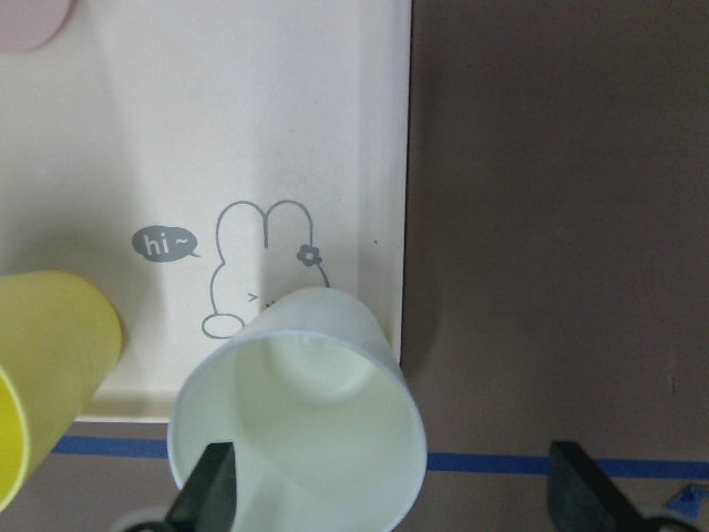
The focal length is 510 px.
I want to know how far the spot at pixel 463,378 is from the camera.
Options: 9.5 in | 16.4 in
9.5 in
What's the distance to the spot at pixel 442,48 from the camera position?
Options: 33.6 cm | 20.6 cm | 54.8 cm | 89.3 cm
20.6 cm
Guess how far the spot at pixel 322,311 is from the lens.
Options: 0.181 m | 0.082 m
0.181 m
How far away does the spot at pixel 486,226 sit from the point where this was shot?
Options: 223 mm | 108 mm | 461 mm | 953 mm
223 mm
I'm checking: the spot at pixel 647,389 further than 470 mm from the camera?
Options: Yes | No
No
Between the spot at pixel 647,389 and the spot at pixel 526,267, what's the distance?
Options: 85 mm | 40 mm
85 mm
